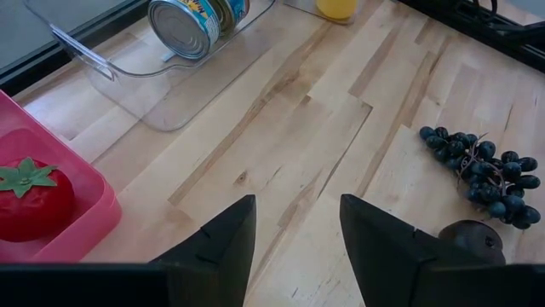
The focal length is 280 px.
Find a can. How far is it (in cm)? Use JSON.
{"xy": [184, 21], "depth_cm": 32.4}
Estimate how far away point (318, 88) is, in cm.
39.4
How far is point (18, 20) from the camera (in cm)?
36.3
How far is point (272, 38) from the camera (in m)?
0.43
